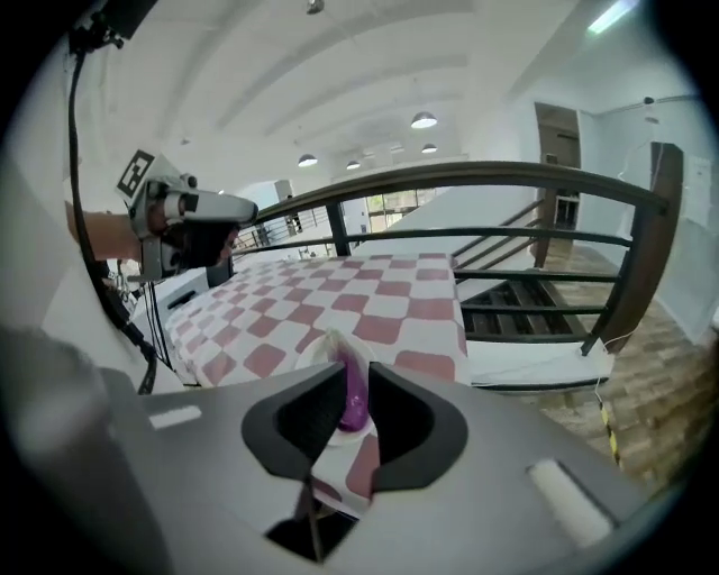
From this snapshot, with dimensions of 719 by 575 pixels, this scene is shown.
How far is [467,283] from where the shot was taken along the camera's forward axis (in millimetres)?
2015

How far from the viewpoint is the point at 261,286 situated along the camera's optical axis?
23.71 inches

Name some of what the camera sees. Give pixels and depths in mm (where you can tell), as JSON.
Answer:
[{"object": "dark metal railing", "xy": [472, 181], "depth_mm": 449}, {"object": "white plate", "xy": [324, 345]}, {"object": "small purple eggplant", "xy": [356, 399]}]

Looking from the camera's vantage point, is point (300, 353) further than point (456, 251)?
No

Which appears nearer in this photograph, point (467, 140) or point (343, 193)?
point (343, 193)

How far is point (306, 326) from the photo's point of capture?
0.354 metres

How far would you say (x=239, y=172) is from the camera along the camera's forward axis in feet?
13.522

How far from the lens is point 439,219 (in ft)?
5.870

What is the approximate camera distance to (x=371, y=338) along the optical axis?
0.289 metres

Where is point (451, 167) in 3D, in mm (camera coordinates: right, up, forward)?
(298, 377, 454)

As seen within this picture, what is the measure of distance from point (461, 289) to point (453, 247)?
1.955ft

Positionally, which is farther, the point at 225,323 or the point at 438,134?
the point at 438,134

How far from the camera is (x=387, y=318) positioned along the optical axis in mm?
327

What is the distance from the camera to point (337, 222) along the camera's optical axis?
0.740 meters

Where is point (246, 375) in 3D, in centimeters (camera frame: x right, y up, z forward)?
(-20.3, -16.6, 25.1)

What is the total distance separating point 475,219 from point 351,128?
4935 millimetres

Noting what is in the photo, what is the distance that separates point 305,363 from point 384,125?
20.298 ft

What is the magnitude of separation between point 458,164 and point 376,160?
6.343 m
